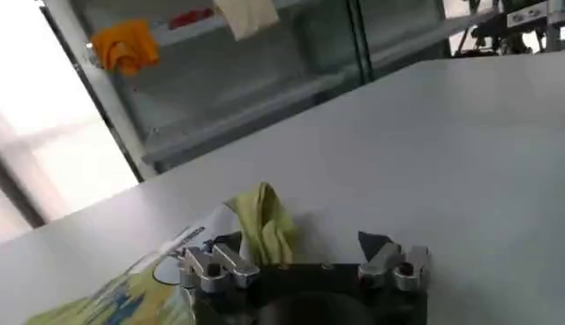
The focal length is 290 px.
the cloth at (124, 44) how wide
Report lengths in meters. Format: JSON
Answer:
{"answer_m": 0.181}
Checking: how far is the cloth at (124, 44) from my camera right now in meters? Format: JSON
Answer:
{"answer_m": 0.955}
